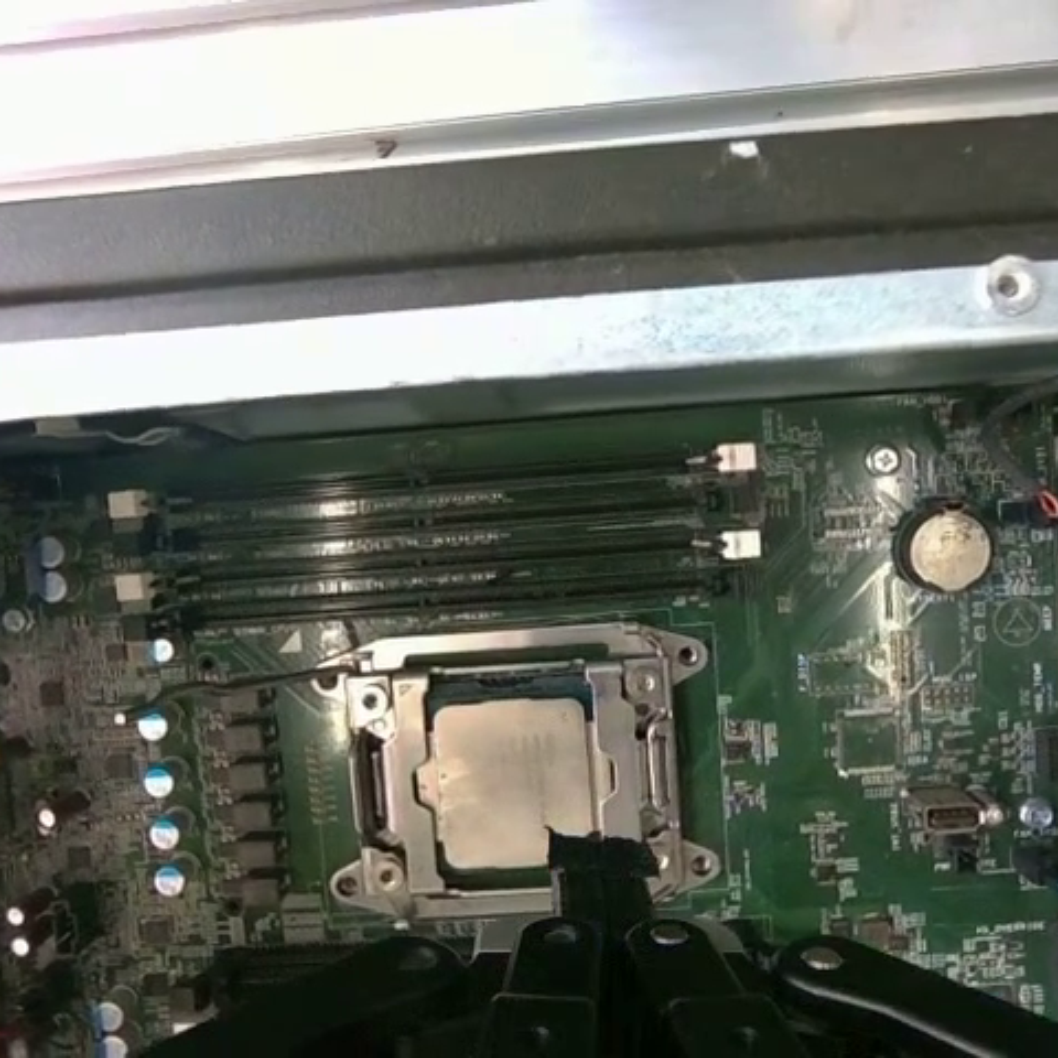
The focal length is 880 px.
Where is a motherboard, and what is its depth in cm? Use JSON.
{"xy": [276, 699], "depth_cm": 23.2}
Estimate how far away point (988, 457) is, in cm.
22.3
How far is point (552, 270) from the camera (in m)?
0.07
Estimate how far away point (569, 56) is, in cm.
24.4
